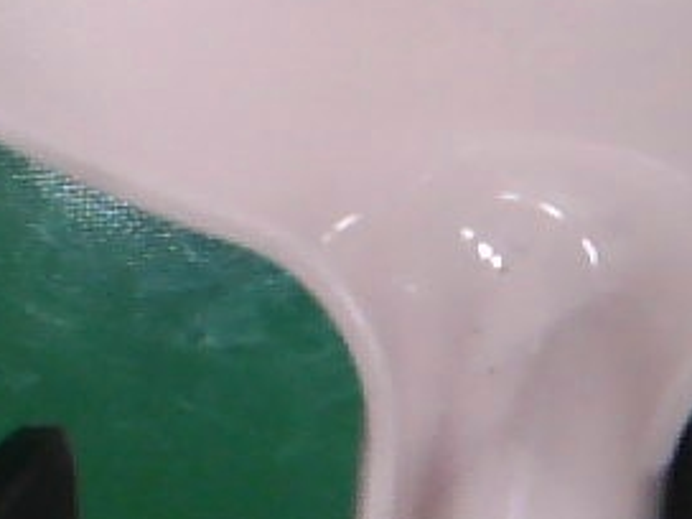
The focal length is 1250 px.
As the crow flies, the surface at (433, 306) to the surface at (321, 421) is 89 millimetres.
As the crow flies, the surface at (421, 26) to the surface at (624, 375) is 55 millimetres.
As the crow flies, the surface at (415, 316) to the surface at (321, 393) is 86 millimetres.
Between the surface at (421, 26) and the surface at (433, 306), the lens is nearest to the surface at (433, 306).
